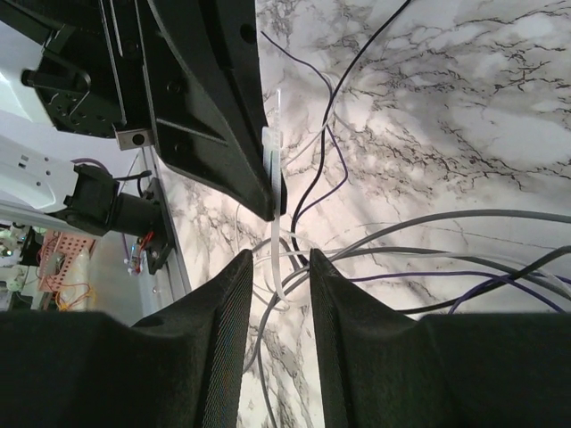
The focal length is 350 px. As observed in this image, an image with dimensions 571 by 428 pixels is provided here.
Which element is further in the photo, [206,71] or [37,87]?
[37,87]

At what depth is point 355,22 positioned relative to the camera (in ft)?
1.028

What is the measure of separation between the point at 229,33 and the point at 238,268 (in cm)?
9.9

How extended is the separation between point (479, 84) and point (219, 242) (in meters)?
0.287

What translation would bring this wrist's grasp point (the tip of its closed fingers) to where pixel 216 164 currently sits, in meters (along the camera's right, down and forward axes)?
(-0.027, -0.042, 0.015)

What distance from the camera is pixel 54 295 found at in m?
0.898

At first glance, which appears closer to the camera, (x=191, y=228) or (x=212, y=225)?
(x=212, y=225)

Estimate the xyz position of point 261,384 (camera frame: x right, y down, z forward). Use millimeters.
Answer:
(-20, 133, 275)

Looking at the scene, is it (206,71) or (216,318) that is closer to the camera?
(216,318)

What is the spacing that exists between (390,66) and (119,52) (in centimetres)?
19.3

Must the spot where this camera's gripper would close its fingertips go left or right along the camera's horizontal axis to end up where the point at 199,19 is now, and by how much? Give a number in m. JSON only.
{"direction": "left", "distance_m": 0.030}

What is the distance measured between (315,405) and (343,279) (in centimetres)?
16.1

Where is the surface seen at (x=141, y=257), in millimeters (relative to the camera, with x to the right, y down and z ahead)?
(-239, 68, 573)

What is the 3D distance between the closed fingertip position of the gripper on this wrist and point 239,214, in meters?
0.231

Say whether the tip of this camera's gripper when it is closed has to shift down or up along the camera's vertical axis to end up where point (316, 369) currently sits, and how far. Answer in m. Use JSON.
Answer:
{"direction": "down", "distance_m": 0.087}

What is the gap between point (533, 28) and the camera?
190mm

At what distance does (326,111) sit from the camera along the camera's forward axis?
310mm

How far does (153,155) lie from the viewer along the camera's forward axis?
0.697 meters

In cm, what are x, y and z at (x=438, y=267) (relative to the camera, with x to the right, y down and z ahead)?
(8.4, 2.8, 19.3)

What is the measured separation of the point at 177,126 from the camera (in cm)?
16.5

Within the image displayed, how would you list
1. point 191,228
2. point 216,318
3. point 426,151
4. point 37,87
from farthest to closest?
point 191,228 → point 37,87 → point 426,151 → point 216,318

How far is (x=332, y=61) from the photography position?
0.324m

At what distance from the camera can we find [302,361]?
0.249 meters

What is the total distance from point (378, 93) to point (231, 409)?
0.244 m

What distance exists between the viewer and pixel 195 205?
1.550 feet

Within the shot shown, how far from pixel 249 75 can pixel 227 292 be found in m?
0.095

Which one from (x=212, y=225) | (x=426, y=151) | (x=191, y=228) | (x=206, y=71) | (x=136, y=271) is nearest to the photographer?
(x=206, y=71)
